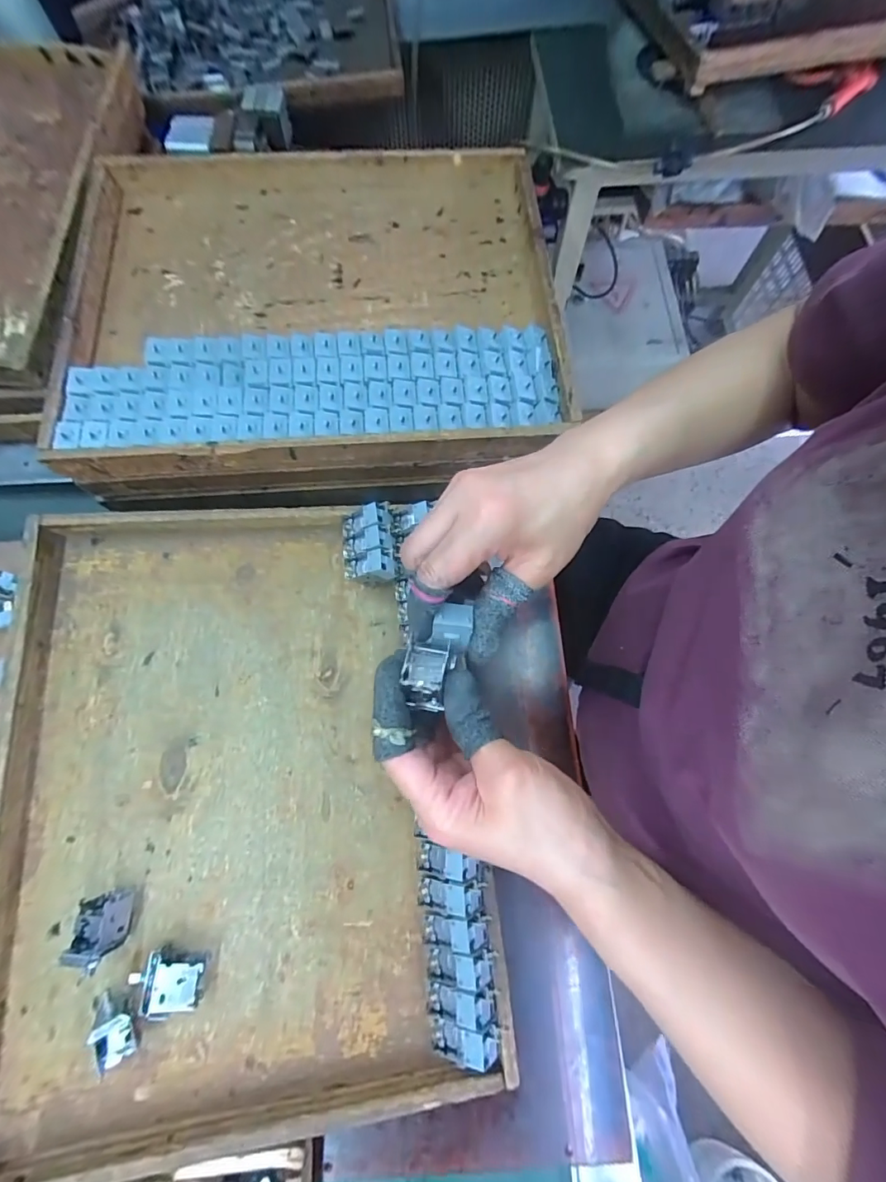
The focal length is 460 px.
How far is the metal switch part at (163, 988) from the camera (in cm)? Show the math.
Edge pixels: (127, 982), (203, 982)
Actual span ≈ 5.9 cm
Span in pixels = 203 − 127 = 76 px
Distance from the camera = focal length × actual span ÷ span in pixels = 460 × 5.9 ÷ 76 = 35.7 cm
